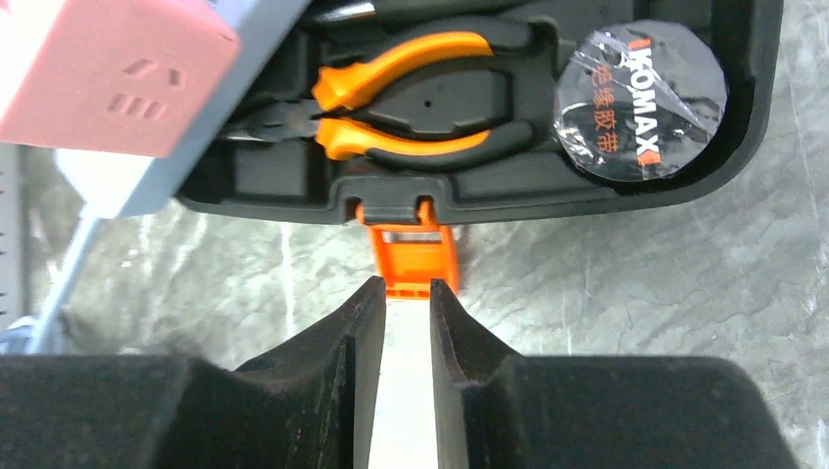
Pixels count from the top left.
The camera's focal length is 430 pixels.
(1) Which way, right or left, should the red adapter be pushed, as seen from the camera, to bring it to the middle of the picture?
Solution: right
(2) If this photo were rotated a quarter turn anticlockwise, which part would the power strip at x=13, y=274 end up in, bottom or top?
Solution: bottom
(3) A rope from the camera is just long enough to reach the red adapter. Would it reach the power strip too?
Solution: no
(4) Suppose the gripper grabbed at its current spot and missed the power strip; from the camera's view, was the power strip to the left or right of the miss?
Solution: left
(5) Suppose the red adapter were placed in the power strip's spot. Would it appear smaller in the camera image than it does now?
Solution: yes
